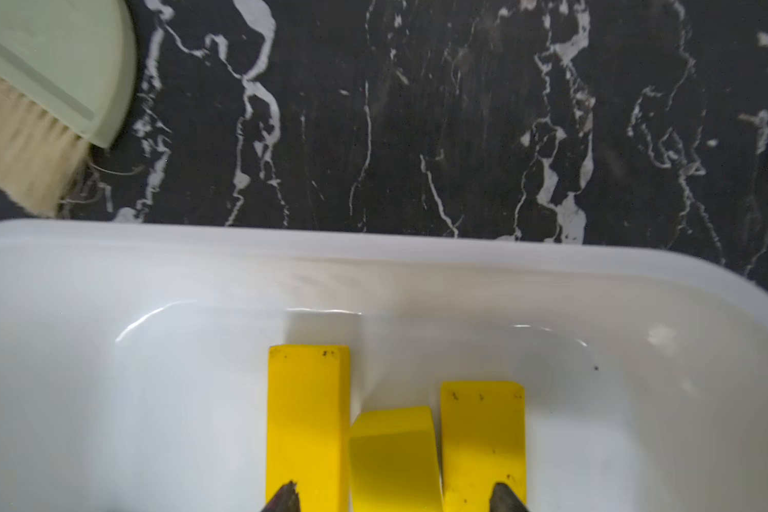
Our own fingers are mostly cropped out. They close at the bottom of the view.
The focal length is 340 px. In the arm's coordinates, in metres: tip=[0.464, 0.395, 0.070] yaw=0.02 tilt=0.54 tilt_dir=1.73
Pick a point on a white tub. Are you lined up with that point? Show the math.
White tub: pixel (98, 336)
Spot straight below the gripper: (402, 472)
Gap right in the image ≈ -0.110 m
Gap up in the image ≈ 0.041 m
Image right, in the arm's axes = (cos(yaw), sin(yaw)) = (cos(0.02), sin(0.02)) = (1.000, 0.020)
Image up, in the arm's axes = (-sin(yaw), cos(yaw)) = (-0.020, 1.000)
Move = gap right * image right + gap up * image up = -0.110 * (1.000, 0.020) + 0.041 * (-0.020, 1.000) = (-0.111, 0.039) m
Target = tip + move = (0.464, 0.395) + (-0.111, 0.039) = (0.353, 0.434) m
Length of the move = sqrt((-0.111)^2 + 0.039^2) = 0.118 m
Lined up (within 0.02 m)? 0.118 >= 0.02, so no
